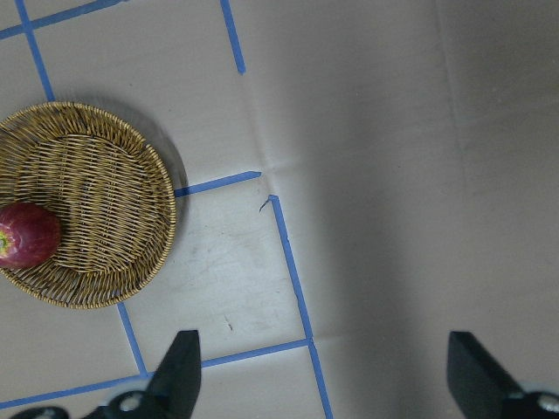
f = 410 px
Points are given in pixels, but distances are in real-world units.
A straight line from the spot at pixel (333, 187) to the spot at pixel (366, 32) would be 18.3 centimetres long.
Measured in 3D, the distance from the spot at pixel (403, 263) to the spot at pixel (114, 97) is 41.3 centimetres.
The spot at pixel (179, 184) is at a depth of 50.6 centimetres.
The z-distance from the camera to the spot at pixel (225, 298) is 53.5 centimetres.
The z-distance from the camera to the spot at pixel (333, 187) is 50.9 centimetres.
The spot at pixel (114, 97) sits 48.3 centimetres from the camera.
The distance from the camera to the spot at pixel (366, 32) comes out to 46.9 centimetres.
